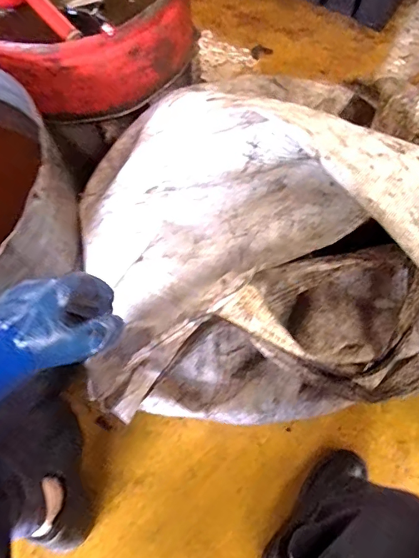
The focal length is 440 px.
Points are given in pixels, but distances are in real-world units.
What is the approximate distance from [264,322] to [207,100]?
352 millimetres

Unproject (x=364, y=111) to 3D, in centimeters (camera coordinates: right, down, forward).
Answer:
(32.8, -35.4, 91.7)

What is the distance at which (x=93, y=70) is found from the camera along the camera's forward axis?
0.789 meters

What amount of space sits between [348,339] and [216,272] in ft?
0.766

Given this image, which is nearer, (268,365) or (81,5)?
(268,365)

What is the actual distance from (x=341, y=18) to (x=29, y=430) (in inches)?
50.61

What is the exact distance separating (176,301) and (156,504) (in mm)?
370

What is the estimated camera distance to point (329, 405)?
2.013ft

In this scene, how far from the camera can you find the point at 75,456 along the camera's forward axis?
798 millimetres

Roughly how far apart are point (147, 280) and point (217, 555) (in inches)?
19.13

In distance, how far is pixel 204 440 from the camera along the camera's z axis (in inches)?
32.63

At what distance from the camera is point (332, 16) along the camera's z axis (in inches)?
48.60

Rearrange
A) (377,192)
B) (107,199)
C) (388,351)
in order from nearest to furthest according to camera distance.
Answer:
(377,192) < (388,351) < (107,199)

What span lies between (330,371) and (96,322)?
0.325m

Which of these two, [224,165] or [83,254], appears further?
[83,254]

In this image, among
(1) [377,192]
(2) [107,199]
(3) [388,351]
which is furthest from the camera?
(2) [107,199]

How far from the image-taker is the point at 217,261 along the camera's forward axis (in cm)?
71.8

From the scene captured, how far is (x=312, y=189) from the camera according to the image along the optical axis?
0.678m

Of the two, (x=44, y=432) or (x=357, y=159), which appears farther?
(x=44, y=432)

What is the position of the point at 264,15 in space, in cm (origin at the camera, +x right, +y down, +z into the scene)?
(15.3, -73.0, 122.5)

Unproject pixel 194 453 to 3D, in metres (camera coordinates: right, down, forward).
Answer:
(-0.027, 0.325, 0.820)

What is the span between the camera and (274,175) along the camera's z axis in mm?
707

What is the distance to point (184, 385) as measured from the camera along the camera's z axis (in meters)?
0.722
